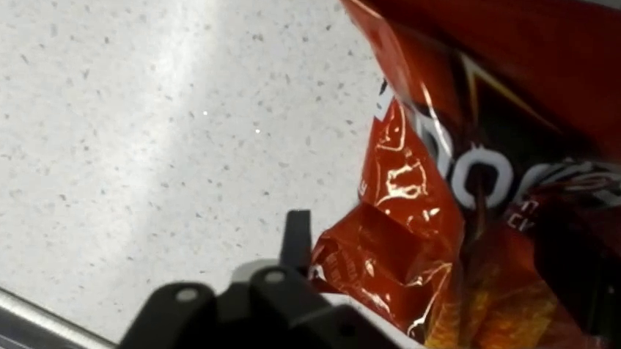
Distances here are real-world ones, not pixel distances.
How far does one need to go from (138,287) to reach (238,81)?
0.374ft

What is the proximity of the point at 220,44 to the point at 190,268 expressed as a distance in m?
0.102

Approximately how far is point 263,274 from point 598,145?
8.7 centimetres

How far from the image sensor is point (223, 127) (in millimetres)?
213

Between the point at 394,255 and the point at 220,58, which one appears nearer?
the point at 394,255

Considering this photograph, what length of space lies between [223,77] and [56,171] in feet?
0.295

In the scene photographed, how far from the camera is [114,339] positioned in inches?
10.56

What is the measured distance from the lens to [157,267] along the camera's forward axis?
0.247 metres

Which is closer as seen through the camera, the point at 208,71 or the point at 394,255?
the point at 394,255

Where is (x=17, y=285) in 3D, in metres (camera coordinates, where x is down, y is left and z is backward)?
(0.054, 0.143, -0.266)

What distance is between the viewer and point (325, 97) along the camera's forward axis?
20.0 cm

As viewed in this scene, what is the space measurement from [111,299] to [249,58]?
0.456 feet

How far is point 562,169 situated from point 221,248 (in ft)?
0.486

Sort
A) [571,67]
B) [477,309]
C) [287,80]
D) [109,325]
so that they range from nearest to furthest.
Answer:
[571,67] < [477,309] < [287,80] < [109,325]

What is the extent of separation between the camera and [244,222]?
0.750ft

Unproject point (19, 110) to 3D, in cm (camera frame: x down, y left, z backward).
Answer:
(-2.6, 12.0, -22.7)

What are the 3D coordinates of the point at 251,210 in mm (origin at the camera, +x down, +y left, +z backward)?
(15, 25, -226)

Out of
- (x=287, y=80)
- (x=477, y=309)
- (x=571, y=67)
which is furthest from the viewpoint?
(x=287, y=80)

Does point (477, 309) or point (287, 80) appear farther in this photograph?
point (287, 80)

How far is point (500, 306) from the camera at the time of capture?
0.154 m

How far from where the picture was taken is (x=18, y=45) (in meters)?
0.215

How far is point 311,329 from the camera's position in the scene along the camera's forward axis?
0.095m

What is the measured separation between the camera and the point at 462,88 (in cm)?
12.9
